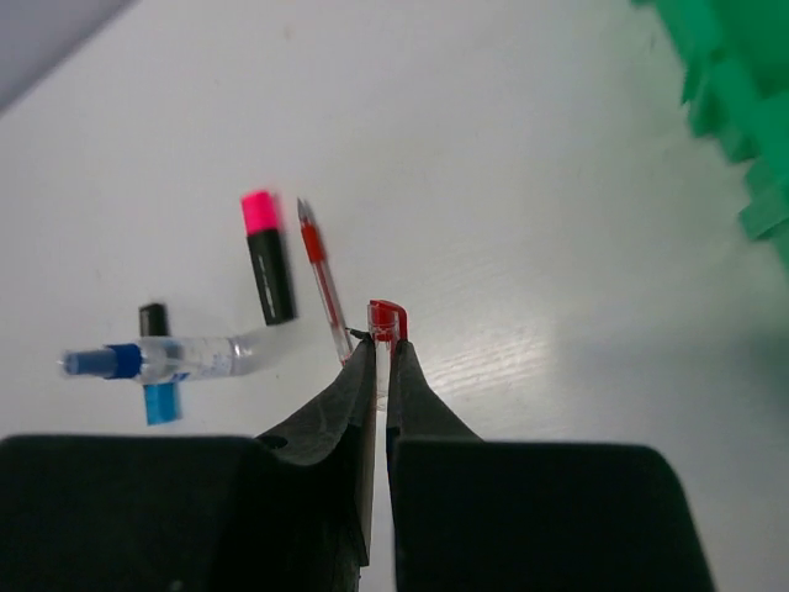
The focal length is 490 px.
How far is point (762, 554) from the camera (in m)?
0.23
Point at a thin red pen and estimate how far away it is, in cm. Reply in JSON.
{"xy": [316, 253], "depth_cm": 35.7}
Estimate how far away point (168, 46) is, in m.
0.47
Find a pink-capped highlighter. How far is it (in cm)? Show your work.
Pixel: (259, 206)
Edges: (256, 191), (279, 324)
Span in pixels = √((279 − 256)² + (324 − 191)²) = 135 px
Physical span ≈ 10.5 cm
Distance from the camera = focal length × physical span ÷ span in pixels = 490 × 10.5 ÷ 135 = 38.1 cm
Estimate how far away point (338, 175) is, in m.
0.36
